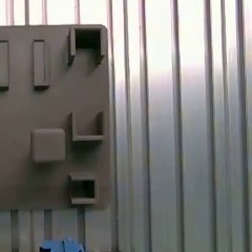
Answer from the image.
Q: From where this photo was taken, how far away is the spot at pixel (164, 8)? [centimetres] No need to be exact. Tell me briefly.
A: 53 centimeters.
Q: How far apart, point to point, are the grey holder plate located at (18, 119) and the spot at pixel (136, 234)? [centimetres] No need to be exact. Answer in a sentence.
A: I get 20 centimeters.
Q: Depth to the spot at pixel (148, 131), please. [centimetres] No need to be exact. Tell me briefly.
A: 52 centimeters.
